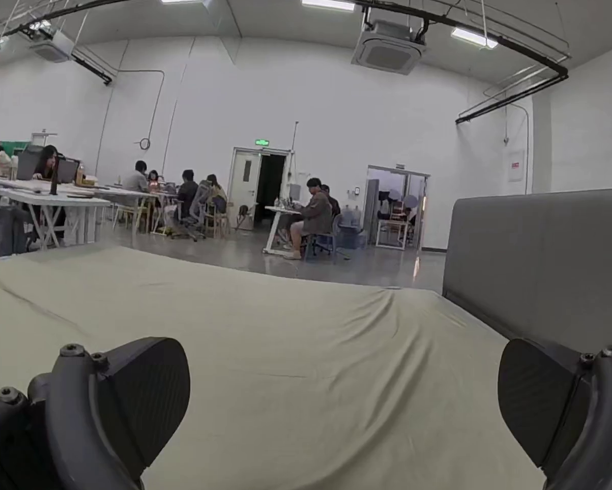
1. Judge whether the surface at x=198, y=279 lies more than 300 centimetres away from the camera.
no
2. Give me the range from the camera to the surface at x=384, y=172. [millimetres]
7252 millimetres
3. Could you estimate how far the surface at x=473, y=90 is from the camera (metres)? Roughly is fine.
6.64 metres
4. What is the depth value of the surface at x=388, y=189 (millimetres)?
7330 millimetres
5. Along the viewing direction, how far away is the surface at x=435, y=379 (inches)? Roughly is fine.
24 inches
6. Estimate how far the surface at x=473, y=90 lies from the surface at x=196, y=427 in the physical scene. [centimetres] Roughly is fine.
932 centimetres
